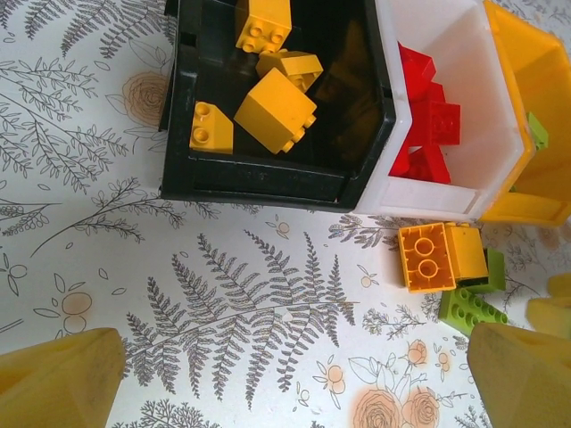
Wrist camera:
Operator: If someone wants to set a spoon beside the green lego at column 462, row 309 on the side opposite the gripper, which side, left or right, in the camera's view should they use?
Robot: right
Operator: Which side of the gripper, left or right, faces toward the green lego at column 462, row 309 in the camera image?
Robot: right
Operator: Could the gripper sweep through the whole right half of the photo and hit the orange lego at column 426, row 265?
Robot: yes
